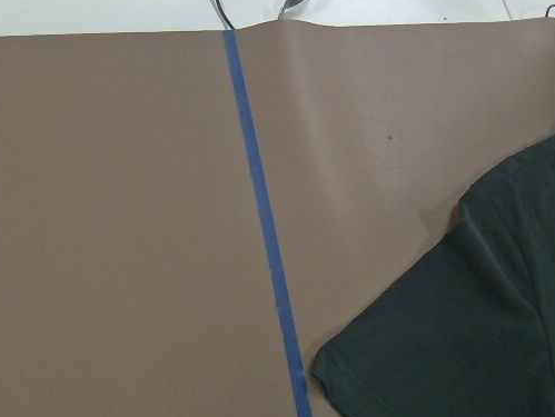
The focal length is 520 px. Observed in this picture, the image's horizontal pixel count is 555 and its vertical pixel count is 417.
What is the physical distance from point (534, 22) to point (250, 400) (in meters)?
0.460

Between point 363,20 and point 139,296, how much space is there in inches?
17.04

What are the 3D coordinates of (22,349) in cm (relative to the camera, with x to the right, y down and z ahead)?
(-15.6, 8.7, 32.8)

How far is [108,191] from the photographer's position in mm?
373

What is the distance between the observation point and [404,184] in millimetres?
422

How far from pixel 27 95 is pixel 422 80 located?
325mm

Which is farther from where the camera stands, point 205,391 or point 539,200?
point 539,200

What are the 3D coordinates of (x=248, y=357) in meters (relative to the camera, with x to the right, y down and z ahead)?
(-0.019, 0.100, 0.351)

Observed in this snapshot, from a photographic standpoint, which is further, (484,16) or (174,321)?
(484,16)

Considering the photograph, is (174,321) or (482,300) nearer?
(174,321)

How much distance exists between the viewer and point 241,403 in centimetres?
33.9

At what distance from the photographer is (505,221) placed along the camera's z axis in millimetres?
422

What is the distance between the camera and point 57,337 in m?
0.334

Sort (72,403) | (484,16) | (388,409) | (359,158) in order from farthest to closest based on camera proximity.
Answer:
1. (484,16)
2. (359,158)
3. (388,409)
4. (72,403)

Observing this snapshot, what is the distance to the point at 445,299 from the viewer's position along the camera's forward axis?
1.282 feet

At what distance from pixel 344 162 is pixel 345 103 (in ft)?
0.184

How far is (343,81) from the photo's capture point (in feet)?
1.464

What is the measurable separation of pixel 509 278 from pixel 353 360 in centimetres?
14.9

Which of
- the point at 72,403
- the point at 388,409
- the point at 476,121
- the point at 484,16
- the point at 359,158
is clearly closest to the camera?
the point at 72,403

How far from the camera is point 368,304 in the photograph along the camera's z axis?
0.380 meters

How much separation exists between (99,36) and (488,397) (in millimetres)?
404

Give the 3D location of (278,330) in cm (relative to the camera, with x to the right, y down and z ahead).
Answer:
(0.1, 8.5, 36.1)

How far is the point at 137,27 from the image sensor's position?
0.547 metres
